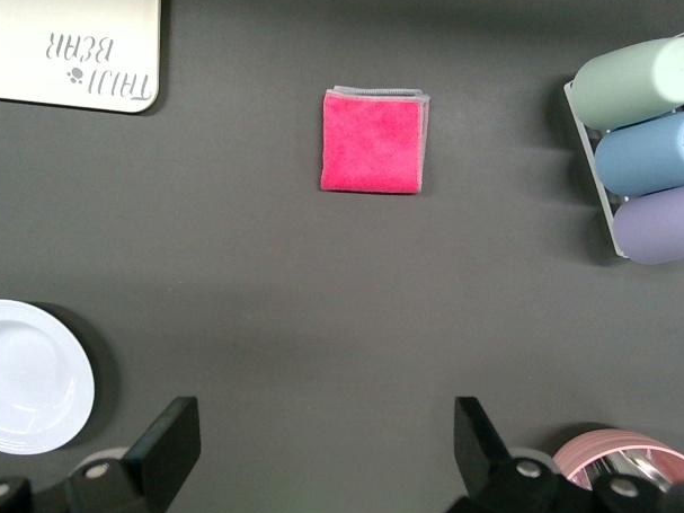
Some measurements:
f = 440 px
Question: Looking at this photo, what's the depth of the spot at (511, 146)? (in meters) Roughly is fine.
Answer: 0.52m.

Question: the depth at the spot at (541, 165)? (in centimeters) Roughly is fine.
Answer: 53cm.

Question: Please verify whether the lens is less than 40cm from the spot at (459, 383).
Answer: No.

